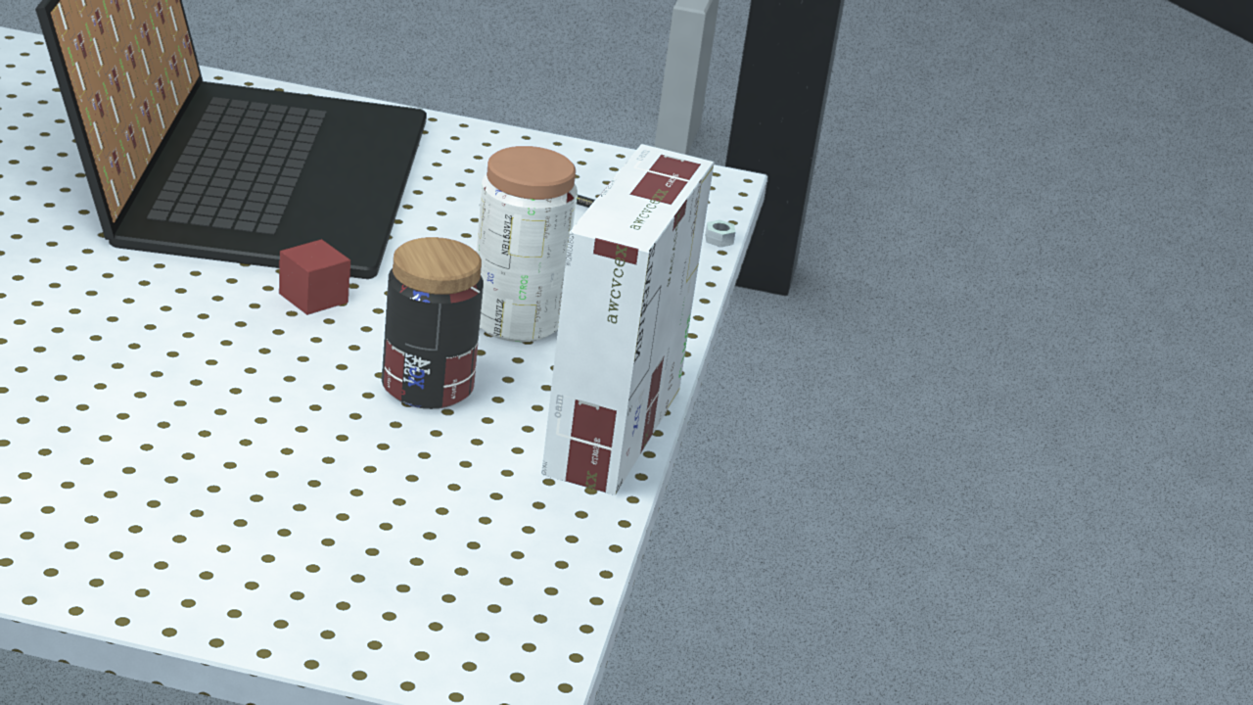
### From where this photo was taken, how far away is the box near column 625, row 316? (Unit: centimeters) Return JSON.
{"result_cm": 145}

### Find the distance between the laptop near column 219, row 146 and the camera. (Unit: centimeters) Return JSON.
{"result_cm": 192}

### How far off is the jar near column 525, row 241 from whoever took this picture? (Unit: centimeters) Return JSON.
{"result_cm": 165}

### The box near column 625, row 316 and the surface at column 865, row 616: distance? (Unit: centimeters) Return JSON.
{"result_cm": 115}

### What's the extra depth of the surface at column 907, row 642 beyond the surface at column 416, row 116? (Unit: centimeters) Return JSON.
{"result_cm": 45}

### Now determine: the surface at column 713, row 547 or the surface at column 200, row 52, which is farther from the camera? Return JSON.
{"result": "surface at column 200, row 52"}

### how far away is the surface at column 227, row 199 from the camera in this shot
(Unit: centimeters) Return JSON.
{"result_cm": 183}

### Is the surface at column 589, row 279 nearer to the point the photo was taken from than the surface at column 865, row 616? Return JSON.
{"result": true}

